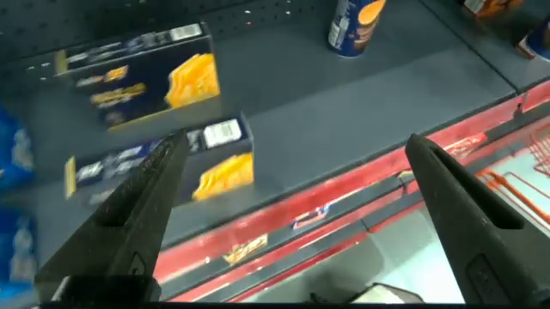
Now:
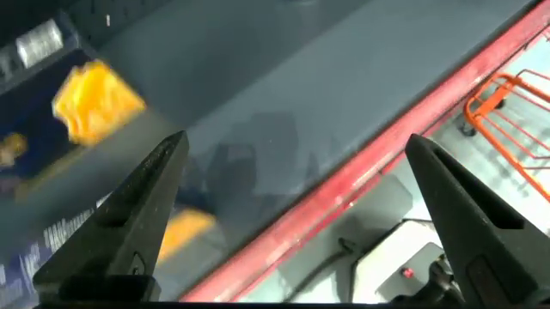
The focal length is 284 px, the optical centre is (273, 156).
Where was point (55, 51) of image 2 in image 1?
[193, 36]
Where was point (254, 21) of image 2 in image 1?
[307, 61]
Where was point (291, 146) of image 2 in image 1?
[316, 146]
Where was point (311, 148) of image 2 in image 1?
[330, 152]
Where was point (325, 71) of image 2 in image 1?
[350, 105]
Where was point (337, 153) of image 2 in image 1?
[348, 159]
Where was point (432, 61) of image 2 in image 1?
[425, 119]
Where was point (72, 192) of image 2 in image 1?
[149, 136]
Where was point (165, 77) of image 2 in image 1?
[236, 80]
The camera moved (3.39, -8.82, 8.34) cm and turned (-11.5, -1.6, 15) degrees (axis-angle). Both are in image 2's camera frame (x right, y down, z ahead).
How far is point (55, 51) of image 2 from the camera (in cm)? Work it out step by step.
Match in image 1: (193, 36)
Lens distortion: small
With the camera's turn undone = (193, 36) rotated by (11.5, 1.6, -15) degrees = (155, -8)
Disparity in x = 155 − 55 = 100 px
Pixels from centre = 155 − 273 = -118 px
Depth = (focal length × move right − pixels from centre × move ahead) / disparity = (284 × 3.39 − (-118) × 8.34) / 100 = (962.76 − (-984.12)) / 100 = 1946.88 / 100 = 19.5 cm
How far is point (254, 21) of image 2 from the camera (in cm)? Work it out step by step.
Match in image 1: (307, 61)
Lens distortion: small
With the camera's turn undone = (307, 61) rotated by (11.5, 1.6, -15) degrees = (282, -15)
Disparity in y = -15 − 21 = -36 px
Pixels from centre = -15 − 156 = -171 px
Depth = (focal length × move down − pixels from centre × move ahead) / disparity = (284 × (-8.82) − (-171) × 8.34) / (-36) = (-2504.88 − (-1426.14)) / (-36) = -1078.74 / (-36) = 30.0 cm
